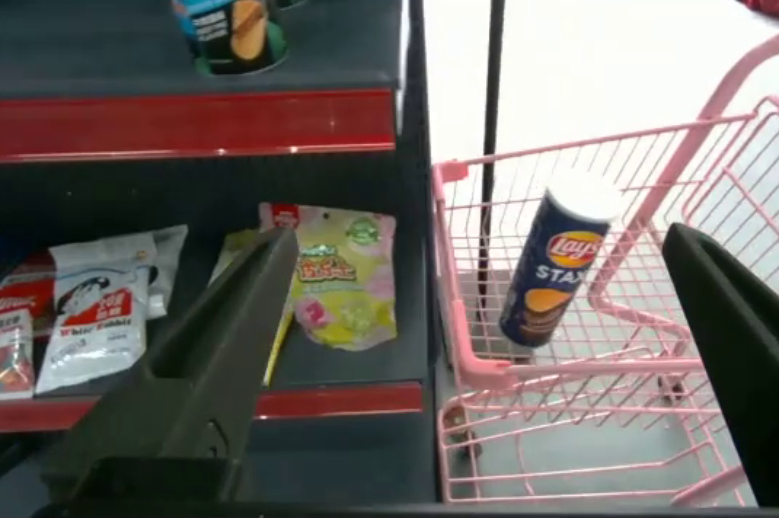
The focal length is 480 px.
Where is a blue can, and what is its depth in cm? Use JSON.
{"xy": [580, 204], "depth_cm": 42.4}
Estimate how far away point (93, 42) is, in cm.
37.8
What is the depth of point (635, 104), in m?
2.162
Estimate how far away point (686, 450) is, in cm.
104.8
